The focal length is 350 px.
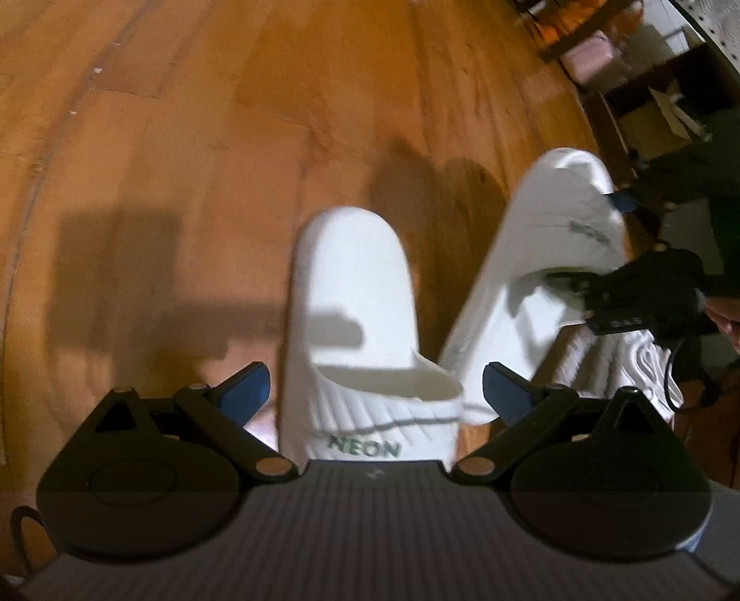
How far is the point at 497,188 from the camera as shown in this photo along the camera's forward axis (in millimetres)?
385

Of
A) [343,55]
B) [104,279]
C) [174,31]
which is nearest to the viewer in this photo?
[104,279]

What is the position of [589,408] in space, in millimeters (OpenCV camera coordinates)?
(59, 33, 78)

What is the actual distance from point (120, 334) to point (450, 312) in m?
0.256

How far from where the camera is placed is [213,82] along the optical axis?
0.216m

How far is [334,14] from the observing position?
308 millimetres

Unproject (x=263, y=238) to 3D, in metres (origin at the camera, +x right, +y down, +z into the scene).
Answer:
(-0.077, -0.035, 0.220)

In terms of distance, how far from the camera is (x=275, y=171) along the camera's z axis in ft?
0.765

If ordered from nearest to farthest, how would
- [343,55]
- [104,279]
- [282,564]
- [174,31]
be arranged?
[282,564], [104,279], [174,31], [343,55]

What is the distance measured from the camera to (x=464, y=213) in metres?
0.337

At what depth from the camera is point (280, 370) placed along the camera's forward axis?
21.0 cm

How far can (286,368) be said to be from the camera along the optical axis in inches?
8.31

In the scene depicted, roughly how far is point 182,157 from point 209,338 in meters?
0.125

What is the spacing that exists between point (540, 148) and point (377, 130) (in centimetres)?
36.1

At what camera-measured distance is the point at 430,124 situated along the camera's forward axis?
1.114 feet

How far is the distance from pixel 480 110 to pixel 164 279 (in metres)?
0.433

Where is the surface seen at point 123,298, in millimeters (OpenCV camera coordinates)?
(-151, 5, 162)

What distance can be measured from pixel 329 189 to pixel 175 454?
0.749 feet

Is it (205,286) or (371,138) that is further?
(371,138)

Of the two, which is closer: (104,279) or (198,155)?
(104,279)

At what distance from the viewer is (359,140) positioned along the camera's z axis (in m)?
0.281

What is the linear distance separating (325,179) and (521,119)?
41.1 cm
